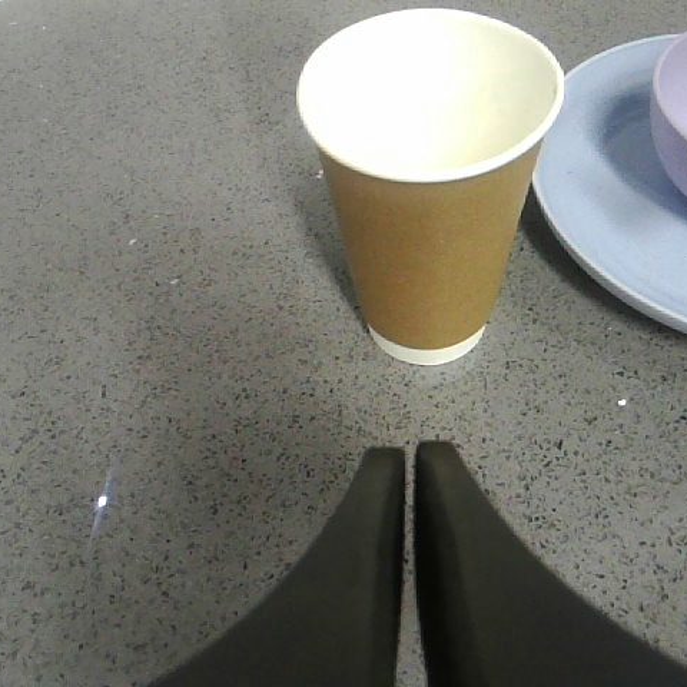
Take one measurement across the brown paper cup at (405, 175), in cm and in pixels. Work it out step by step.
Actual size ≈ 7.4 cm
Edges: (318, 147), (519, 213)
Size in the image = √((519 − 318)² + (213 − 147)²) = 212 px
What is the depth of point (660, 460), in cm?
28.8
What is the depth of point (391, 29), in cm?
26.7
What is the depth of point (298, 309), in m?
0.34
